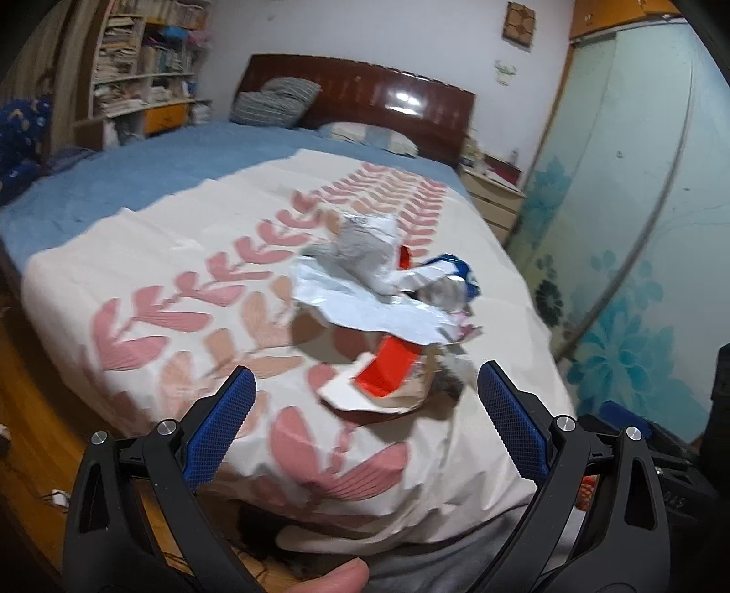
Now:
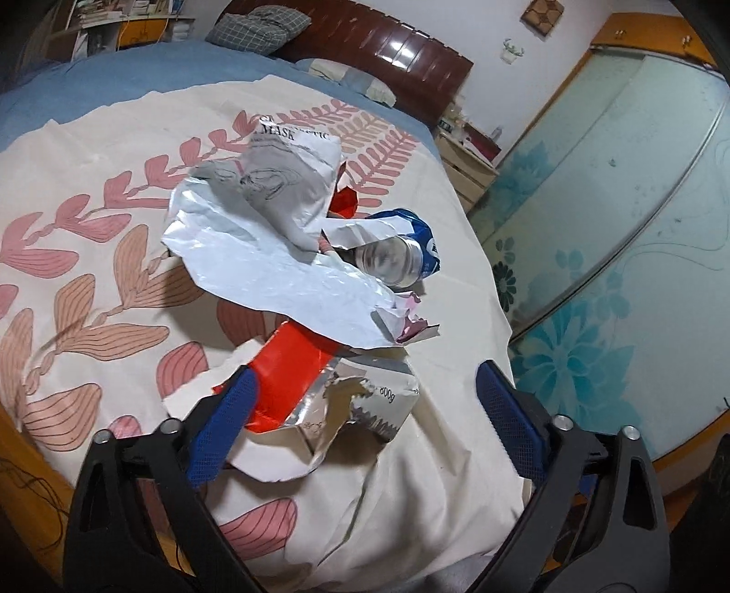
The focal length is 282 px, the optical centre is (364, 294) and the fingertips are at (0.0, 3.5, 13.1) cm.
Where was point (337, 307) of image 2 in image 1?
[415, 327]
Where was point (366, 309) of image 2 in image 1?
[433, 327]
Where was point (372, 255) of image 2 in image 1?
[430, 292]
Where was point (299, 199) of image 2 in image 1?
[376, 262]
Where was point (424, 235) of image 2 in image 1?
[464, 270]
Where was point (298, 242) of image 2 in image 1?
[380, 290]
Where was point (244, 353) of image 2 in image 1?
[364, 359]
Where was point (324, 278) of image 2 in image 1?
[402, 311]
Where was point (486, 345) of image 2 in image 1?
[525, 342]
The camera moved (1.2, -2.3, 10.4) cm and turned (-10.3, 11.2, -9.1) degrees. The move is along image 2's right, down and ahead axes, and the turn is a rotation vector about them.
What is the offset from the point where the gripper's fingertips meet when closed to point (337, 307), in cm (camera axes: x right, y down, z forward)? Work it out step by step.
Same point in image 1: (415, 327)
Lens distortion: small
Without the rotation = (415, 327) rotated by (10.3, -11.2, 9.1) degrees = (358, 279)
Disparity in y = 279 - 307 = -28 px
Pixels from centre = 279 - 294 = -15 px
Depth = (focal length * move down - pixels from centre * move ahead) / disparity = (282 * (-2.3) - (-15) * 10.4) / (-28) = (-648.6 - (-156)) / (-28) = -492.6 / (-28) = 17.6 cm
Right of the camera = (x - centre x) * depth / focal length = (337 - 364) * 17.6 / 282 = -1.7 cm
Down from the camera = (y - centre y) * depth / focal length = (307 - 294) * 17.6 / 282 = 0.8 cm
Offset = (right, down, depth) - fingertips = (-1.7, 0.8, 17.6) - (0.0, 3.5, 13.1) = (-1.7, -2.7, 4.5) cm
Between the fingers? no
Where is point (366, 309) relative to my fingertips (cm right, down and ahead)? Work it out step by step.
Same point in image 1: (433, 327)
Lens distortion: small
Without the rotation = (433, 327) rotated by (10.3, -11.2, 9.1) degrees = (374, 282)
Disparity in y = 282 - 309 = -27 px
Pixels from centre = 282 - 294 = -12 px
Depth = (focal length * move down - pixels from centre * move ahead) / disparity = (282 * (-2.3) - (-12) * 10.4) / (-27) = (-648.6 - (-124.8)) / (-27) = -523.8 / (-27) = 19.4 cm
Right of the camera = (x - centre x) * depth / focal length = (366 - 364) * 19.4 / 282 = 0.1 cm
Down from the camera = (y - centre y) * depth / focal length = (309 - 294) * 19.4 / 282 = 1.0 cm
Offset = (right, down, depth) - fingertips = (0.1, 1.0, 19.4) - (0.0, 3.5, 13.1) = (0.1, -2.5, 6.3) cm
Between the fingers? no
